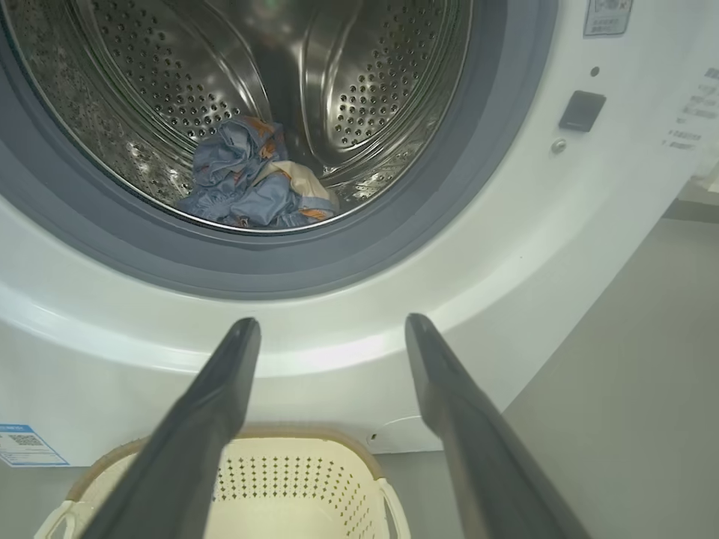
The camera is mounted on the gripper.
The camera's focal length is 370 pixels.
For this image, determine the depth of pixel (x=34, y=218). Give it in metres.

about 0.210m

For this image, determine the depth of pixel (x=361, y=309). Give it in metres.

about 0.310m

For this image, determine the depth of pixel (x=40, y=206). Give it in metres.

about 0.206m

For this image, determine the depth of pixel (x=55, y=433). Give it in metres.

about 0.337m

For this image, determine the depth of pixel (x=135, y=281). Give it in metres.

about 0.256m

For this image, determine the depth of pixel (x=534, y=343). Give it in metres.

about 0.351m

